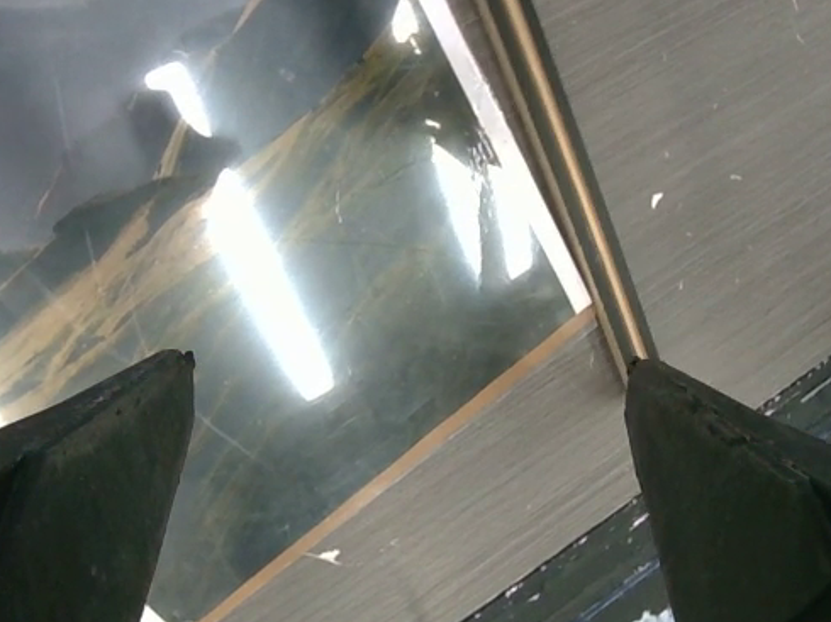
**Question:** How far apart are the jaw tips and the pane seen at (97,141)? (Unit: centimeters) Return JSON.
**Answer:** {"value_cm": 21.4}

